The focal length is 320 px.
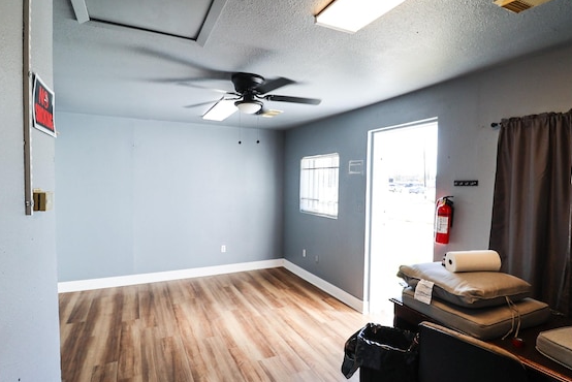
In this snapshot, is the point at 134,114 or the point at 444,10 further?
the point at 134,114

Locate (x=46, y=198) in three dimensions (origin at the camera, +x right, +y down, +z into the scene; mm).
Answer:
(-932, 31, 1295)

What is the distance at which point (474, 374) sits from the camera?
1.23 m

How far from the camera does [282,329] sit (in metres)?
3.39

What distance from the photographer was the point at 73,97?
11.9ft

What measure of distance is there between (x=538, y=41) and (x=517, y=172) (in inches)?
32.7

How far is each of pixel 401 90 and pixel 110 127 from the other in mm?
3989

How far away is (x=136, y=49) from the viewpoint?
7.19 feet

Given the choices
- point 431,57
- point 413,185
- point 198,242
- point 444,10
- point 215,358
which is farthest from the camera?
point 198,242

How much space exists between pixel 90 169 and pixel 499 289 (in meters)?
4.96

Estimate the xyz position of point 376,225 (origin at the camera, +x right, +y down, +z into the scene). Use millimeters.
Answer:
(1095, 416, 3761)

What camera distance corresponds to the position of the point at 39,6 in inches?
51.7

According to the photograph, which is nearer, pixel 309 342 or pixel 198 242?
pixel 309 342

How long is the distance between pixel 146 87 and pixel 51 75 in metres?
1.73

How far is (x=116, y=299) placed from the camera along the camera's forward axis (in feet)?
14.1

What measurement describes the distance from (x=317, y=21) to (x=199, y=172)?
3977 millimetres

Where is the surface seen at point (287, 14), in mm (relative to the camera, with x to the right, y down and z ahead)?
(12, -930, 1685)

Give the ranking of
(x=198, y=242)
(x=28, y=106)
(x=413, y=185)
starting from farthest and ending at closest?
(x=198, y=242)
(x=413, y=185)
(x=28, y=106)

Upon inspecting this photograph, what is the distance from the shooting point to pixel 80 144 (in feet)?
15.0

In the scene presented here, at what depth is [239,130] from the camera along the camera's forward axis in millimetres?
5482

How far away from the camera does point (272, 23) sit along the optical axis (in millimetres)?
1785

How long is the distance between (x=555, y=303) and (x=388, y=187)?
83.6 inches

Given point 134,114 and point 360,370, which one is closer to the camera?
point 360,370
